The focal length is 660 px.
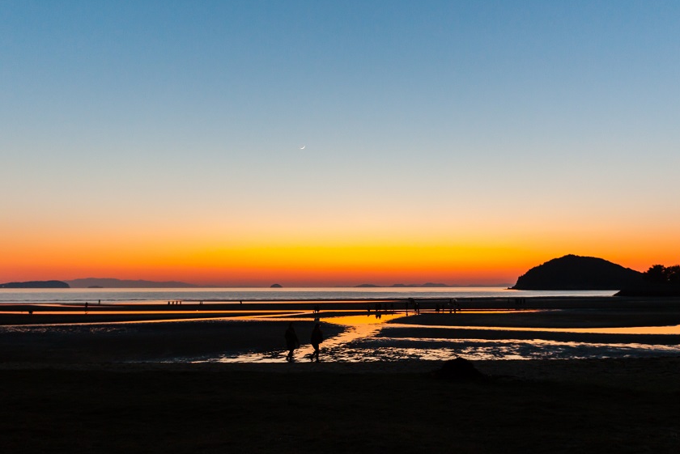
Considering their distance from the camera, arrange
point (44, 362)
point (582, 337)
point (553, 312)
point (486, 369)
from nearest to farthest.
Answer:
point (486, 369) → point (44, 362) → point (582, 337) → point (553, 312)

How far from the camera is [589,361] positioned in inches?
1060

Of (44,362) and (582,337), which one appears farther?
(582,337)

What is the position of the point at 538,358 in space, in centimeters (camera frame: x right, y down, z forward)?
(936, 617, 3107)

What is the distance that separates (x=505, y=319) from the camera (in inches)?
2560

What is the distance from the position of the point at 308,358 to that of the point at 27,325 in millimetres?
40771

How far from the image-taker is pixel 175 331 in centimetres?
5218

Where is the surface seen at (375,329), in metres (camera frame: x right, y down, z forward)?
(2.77, 8.06, 51.83)

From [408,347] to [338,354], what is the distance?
4.92 m

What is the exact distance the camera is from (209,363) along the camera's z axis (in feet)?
92.4

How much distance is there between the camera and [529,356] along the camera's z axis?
104 ft

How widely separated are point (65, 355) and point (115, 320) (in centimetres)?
3776

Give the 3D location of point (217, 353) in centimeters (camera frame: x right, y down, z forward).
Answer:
(-646, 666, 3495)

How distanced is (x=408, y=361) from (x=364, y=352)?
533 centimetres

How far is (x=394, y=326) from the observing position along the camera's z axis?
180 feet

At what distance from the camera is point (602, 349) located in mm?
35714

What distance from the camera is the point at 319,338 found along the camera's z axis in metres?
31.5

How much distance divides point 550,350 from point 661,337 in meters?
13.2

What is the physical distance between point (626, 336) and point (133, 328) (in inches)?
1541

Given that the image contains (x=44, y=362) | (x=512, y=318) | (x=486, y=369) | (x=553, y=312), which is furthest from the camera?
(x=553, y=312)

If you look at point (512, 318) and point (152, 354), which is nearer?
point (152, 354)

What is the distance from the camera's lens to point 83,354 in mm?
35288
